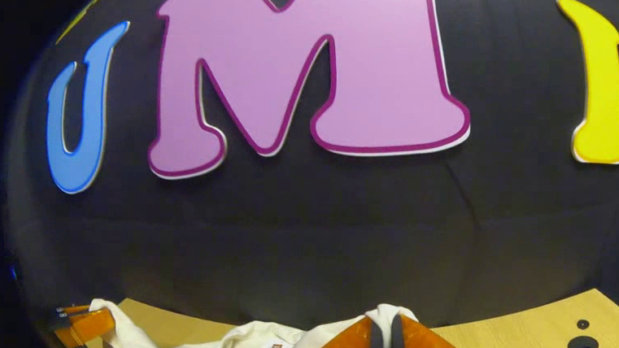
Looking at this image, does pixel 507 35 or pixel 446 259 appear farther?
pixel 446 259

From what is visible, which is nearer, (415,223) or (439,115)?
(439,115)

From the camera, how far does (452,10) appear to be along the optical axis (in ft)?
0.602

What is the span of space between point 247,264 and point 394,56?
1.032ft

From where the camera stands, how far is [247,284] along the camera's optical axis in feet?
1.094

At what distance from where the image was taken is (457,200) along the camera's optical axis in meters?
0.234

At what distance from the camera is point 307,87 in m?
0.229

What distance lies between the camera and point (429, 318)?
11.78 inches

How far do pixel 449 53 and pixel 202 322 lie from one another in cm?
62.2

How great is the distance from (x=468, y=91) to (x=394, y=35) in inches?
3.68

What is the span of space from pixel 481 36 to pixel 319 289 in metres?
0.385

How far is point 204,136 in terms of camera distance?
0.261 metres

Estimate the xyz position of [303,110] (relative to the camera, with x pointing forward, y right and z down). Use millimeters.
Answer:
(236, -8, -67)

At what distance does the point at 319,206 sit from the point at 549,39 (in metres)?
0.347

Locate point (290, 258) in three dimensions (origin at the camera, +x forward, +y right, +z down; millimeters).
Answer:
(297, -26, 112)

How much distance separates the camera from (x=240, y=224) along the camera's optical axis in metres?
0.292

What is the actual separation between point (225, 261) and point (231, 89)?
238 millimetres

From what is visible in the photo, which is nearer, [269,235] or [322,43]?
[322,43]

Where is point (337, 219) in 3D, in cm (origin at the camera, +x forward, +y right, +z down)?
(26.6, 2.8, 5.4)

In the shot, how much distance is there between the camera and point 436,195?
0.237 meters

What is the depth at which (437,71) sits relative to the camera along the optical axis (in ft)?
0.661
